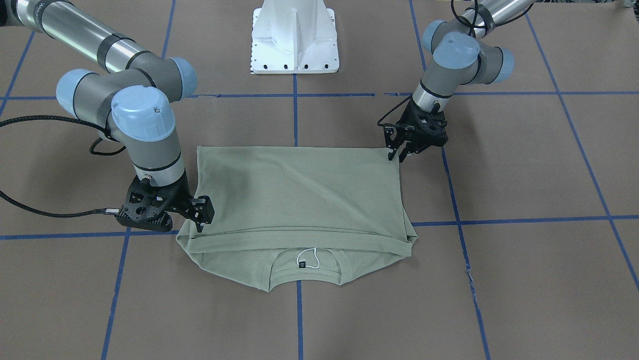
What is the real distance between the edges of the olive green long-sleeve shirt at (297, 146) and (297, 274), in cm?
32.8
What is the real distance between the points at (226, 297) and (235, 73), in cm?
63.4
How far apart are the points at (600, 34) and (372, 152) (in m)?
0.954
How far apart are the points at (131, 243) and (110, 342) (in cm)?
21.0
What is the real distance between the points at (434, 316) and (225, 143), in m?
0.666
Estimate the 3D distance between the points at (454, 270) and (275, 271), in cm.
41.8
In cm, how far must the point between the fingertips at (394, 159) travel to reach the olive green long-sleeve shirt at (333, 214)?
22.3
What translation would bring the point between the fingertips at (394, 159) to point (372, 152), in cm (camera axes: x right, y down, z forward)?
-5.8, -1.9, 1.0
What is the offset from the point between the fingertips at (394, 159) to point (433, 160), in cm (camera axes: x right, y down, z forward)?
10.8, 0.3, 2.1
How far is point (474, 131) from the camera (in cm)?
97.2
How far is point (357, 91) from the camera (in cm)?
101.5
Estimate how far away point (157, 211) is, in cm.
54.5
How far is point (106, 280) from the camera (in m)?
0.768
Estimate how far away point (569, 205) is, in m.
0.888
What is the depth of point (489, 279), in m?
0.806
